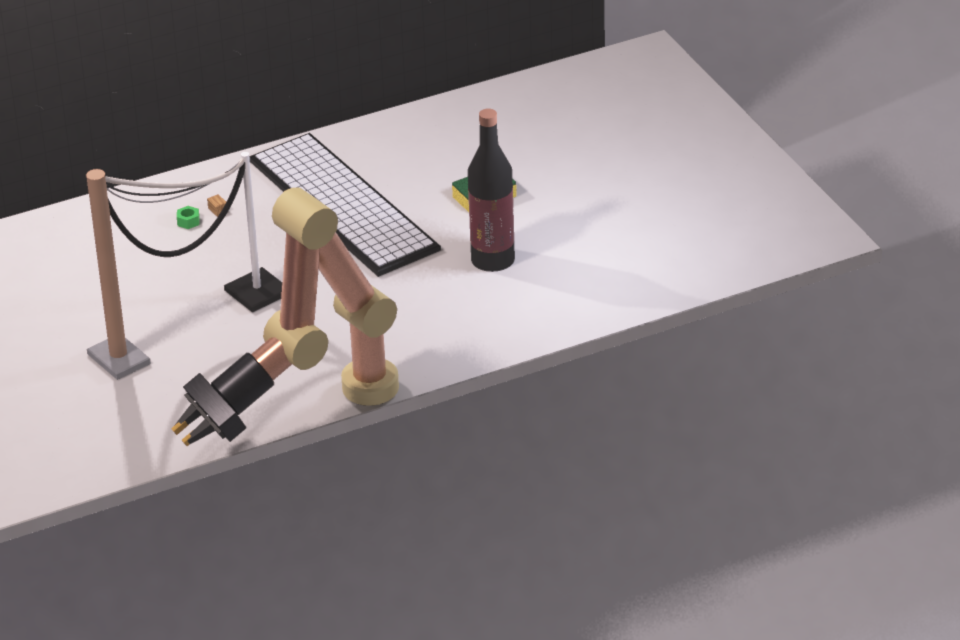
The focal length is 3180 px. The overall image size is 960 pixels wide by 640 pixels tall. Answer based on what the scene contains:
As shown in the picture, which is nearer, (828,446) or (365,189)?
(365,189)

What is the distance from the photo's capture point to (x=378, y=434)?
611.3 cm

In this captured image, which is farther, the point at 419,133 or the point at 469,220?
the point at 419,133

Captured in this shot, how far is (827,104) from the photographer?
697.0 cm

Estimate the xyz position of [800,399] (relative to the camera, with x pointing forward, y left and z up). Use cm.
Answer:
(615.8, -62.1, -15.4)

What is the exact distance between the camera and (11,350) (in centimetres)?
532.1

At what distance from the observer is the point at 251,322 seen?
17.594 feet

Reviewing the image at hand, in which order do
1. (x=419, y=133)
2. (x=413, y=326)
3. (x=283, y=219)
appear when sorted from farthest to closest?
1. (x=419, y=133)
2. (x=413, y=326)
3. (x=283, y=219)

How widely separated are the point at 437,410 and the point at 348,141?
0.648 metres

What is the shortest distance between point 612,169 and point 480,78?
0.670 meters

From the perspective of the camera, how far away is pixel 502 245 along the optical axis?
17.805ft

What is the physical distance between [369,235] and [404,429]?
2.298ft

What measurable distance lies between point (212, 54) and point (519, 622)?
1.222 meters

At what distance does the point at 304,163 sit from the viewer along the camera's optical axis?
5.707 meters

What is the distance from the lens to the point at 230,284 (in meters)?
5.425

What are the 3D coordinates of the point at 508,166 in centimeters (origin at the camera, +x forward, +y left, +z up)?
(535.8, -4.8, 25.9)

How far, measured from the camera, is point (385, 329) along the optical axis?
510.4 cm
